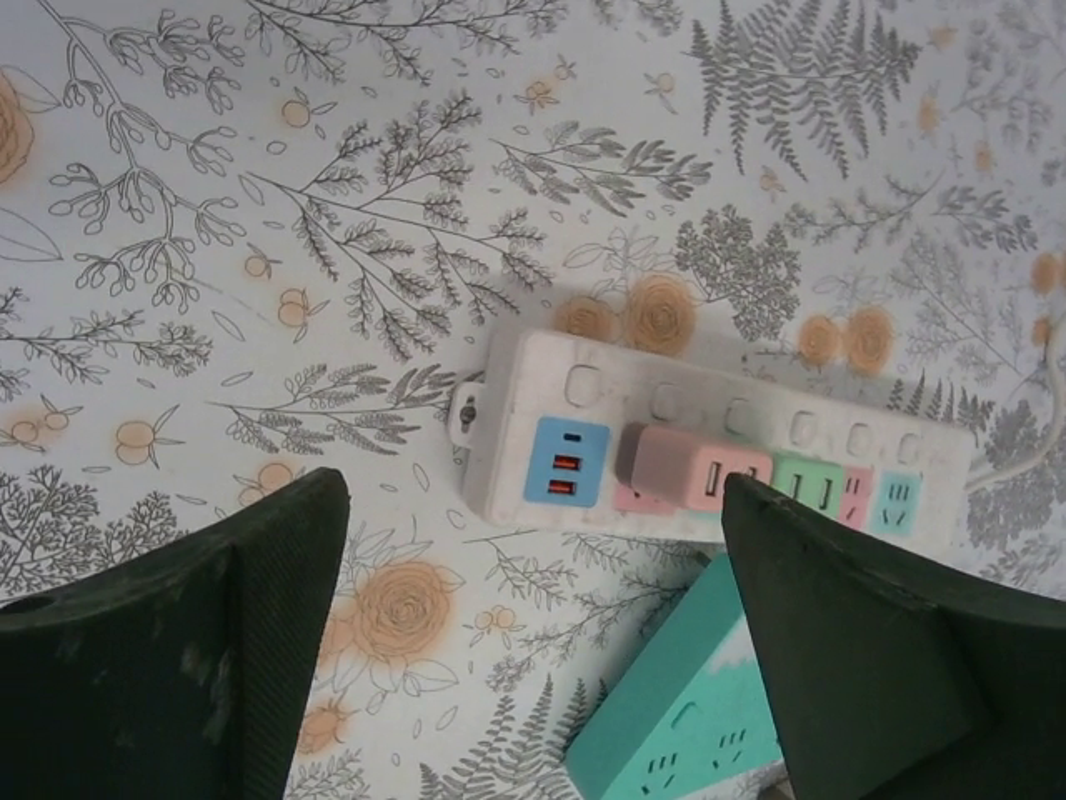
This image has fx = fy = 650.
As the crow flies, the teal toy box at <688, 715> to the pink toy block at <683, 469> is 13 cm.
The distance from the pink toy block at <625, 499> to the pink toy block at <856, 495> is 15 cm.
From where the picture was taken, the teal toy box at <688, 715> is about 29 cm away.
